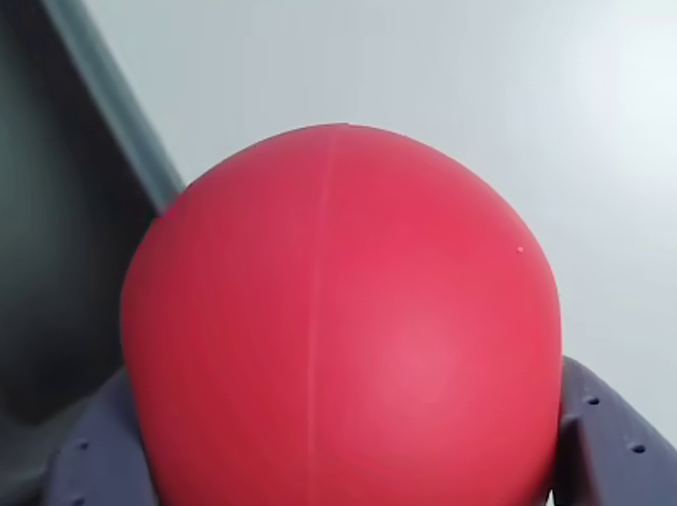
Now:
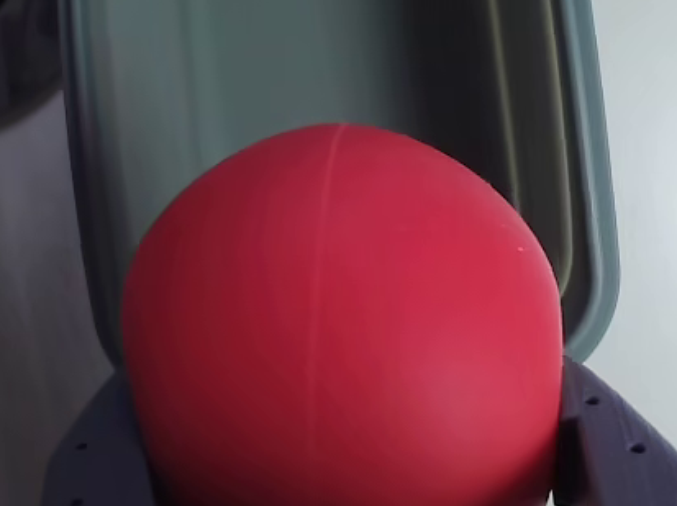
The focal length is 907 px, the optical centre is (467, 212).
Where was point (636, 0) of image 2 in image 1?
[226, 29]
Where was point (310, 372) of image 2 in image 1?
moved
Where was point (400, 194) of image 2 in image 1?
moved
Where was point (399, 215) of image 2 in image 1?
moved
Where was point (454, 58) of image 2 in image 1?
[91, 159]
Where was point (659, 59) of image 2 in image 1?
[265, 69]
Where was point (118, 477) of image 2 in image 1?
on the gripper
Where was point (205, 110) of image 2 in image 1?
out of view
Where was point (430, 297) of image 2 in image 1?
moved
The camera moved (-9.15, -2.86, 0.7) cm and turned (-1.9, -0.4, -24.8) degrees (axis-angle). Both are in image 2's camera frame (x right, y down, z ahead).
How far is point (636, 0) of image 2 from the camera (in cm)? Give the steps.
Same point in image 1: (226, 29)
Lens distortion: too large to triangulate
Estimated depth ≈ 26.1 cm
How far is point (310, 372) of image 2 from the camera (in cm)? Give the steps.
Same point in image 1: it moved, so can't triangulate
Estimated depth ≈ 9.6 cm
